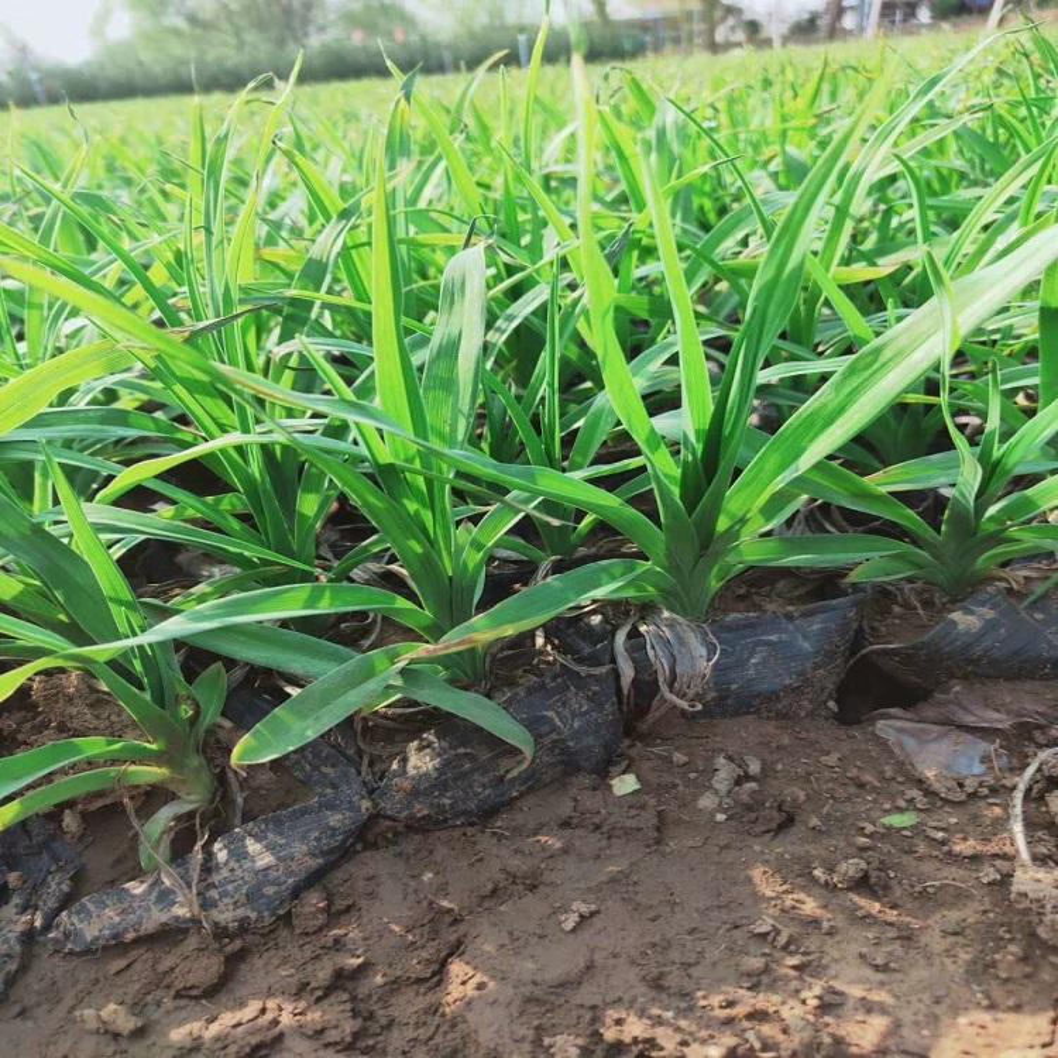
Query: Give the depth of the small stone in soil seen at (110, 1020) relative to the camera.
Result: 51.3 centimeters
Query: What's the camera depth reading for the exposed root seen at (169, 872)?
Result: 54.0 centimeters
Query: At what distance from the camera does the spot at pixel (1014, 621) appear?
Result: 60.1 centimeters
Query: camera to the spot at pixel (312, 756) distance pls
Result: 57.9 centimeters
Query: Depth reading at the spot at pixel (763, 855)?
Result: 54.0 centimeters
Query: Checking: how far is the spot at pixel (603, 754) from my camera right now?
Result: 58.5 centimeters
